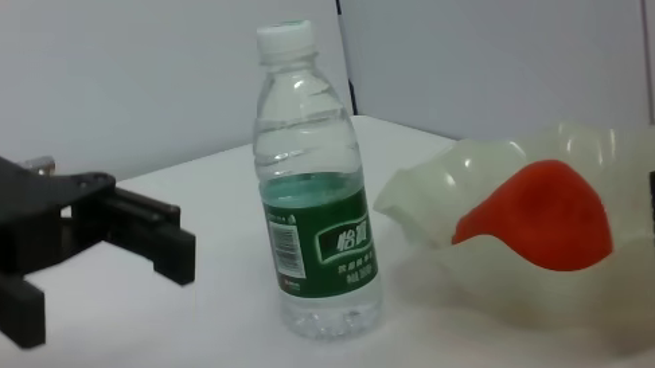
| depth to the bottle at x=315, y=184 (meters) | 0.442 |
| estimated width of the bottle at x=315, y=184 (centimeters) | 5.8 |
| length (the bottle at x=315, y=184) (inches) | 7.0 |
